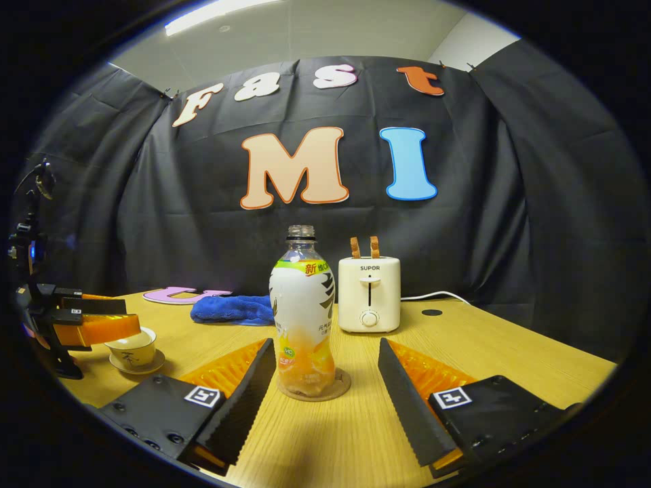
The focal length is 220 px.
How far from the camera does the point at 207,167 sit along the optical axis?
0.82 meters

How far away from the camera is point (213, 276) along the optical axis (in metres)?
0.79

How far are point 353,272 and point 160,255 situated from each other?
1.02 meters

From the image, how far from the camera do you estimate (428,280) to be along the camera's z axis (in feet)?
2.02

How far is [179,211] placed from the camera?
2.797ft

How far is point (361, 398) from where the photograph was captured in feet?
0.60

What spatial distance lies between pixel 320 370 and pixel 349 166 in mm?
677

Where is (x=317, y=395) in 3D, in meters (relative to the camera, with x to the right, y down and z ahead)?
(-0.011, 0.190, 0.186)

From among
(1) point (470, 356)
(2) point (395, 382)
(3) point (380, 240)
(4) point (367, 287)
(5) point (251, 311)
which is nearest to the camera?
(2) point (395, 382)

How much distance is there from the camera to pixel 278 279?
18.4 centimetres

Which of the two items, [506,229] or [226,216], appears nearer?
[506,229]

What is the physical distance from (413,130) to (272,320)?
2.623 ft

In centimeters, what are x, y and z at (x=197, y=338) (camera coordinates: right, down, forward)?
(-25.7, 21.0, 33.9)

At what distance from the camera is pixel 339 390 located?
0.651ft

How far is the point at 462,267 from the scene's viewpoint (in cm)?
58.3

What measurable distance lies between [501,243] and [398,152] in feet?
1.59

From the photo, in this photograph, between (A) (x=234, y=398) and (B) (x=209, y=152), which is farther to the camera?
(B) (x=209, y=152)
